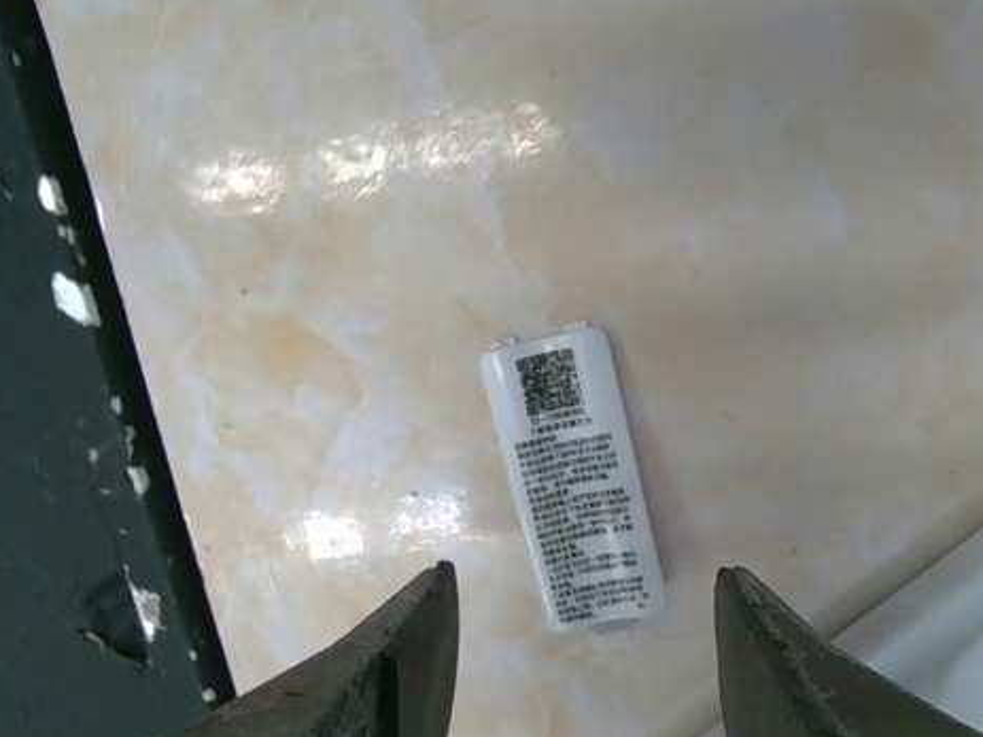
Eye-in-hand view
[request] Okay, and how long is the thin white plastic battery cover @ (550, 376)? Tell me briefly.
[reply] around 6 cm
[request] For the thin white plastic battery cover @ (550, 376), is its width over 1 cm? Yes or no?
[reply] yes
